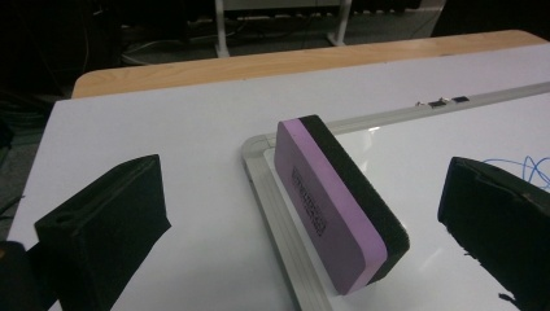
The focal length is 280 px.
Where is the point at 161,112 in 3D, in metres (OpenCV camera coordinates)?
(-0.115, -0.045, 0.286)

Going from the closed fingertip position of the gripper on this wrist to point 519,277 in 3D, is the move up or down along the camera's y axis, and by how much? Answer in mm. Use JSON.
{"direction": "down", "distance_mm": 22}

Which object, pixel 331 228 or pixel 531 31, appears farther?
pixel 531 31

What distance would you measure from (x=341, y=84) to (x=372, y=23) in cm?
222.8

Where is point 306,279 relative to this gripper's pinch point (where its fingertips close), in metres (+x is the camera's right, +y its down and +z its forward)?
(0.009, 0.066, 0.054)

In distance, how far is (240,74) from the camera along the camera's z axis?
1.223ft

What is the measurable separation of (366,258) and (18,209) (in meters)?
0.24

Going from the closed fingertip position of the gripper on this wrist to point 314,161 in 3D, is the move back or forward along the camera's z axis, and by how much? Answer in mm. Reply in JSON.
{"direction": "forward", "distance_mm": 54}

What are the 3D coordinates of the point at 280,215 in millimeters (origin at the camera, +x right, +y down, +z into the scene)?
(4, 42, 197)

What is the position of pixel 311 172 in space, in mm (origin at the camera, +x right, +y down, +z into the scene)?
(21, 10, 165)

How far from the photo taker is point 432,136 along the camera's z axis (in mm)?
267

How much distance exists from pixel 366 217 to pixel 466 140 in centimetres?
19.0

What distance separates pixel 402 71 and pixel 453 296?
0.29 meters

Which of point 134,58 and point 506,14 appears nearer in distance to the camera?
point 506,14

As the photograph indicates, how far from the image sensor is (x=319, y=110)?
30.0 cm

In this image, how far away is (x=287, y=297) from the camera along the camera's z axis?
0.17m

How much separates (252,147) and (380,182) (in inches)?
4.29

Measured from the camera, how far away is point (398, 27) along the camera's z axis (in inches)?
86.76

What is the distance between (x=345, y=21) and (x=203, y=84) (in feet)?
5.41

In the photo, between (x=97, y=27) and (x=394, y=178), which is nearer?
(x=394, y=178)

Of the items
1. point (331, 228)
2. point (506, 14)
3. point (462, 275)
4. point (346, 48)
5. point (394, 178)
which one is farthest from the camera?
point (506, 14)

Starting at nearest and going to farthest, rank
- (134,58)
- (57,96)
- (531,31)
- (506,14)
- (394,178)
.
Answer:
(394,178)
(531,31)
(506,14)
(57,96)
(134,58)

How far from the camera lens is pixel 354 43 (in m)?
1.95

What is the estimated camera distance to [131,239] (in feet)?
0.23

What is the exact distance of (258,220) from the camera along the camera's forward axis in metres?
0.21

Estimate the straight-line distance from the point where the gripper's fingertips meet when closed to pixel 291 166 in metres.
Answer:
0.08

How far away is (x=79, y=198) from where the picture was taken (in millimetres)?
64
